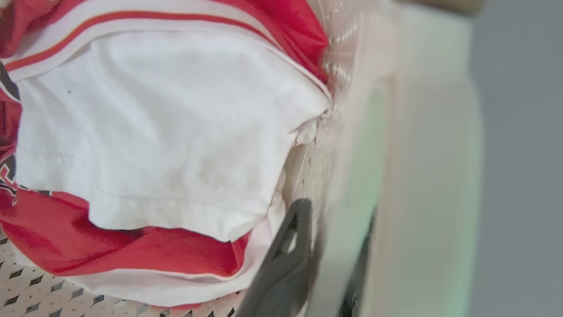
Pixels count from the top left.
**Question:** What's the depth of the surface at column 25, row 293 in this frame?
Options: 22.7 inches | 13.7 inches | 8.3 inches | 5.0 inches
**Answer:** 8.3 inches

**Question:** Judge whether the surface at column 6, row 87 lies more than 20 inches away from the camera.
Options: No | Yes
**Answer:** No

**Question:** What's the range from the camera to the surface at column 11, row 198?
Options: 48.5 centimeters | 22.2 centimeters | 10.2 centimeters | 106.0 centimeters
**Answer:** 22.2 centimeters

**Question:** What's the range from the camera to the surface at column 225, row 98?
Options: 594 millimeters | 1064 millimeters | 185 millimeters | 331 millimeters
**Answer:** 185 millimeters

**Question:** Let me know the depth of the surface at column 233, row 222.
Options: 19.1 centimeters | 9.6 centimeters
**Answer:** 19.1 centimeters

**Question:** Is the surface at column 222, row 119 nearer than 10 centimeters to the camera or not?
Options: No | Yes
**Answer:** No

